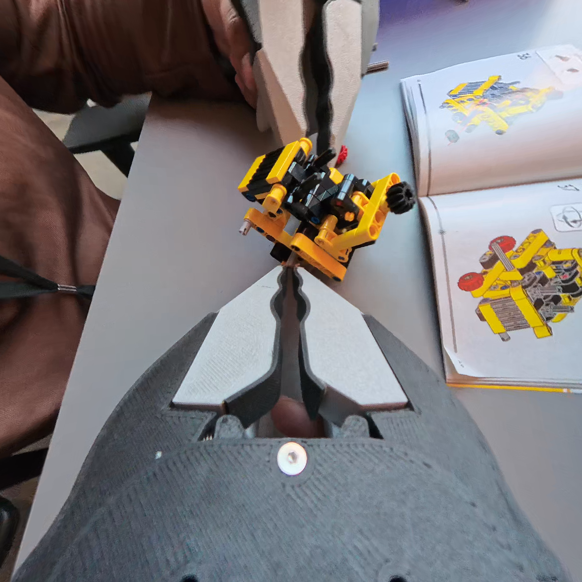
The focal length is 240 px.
**Question:** The surface at (17, 198) is how far from the camera?
**Answer:** 8.9 inches

**Question:** What is the distance between the camera and the surface at (172, 363)?
**Answer:** 2.9 inches

**Question:** Is the surface at (479, 80) in front of the surface at (76, 209), as seen from the camera? Reply YES or NO.
**Answer:** YES

